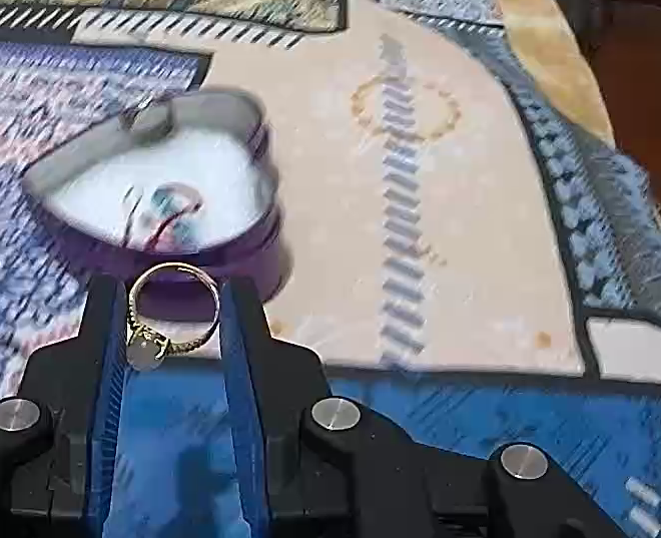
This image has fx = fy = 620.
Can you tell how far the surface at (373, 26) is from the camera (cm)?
34.9 centimetres

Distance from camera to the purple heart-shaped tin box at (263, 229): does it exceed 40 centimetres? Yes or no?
no

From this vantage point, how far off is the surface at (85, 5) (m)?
0.333 metres

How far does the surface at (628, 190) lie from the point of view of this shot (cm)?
29.4 centimetres

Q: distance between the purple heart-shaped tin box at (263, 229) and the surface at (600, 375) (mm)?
125 millimetres

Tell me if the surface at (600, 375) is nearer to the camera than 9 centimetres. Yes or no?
no

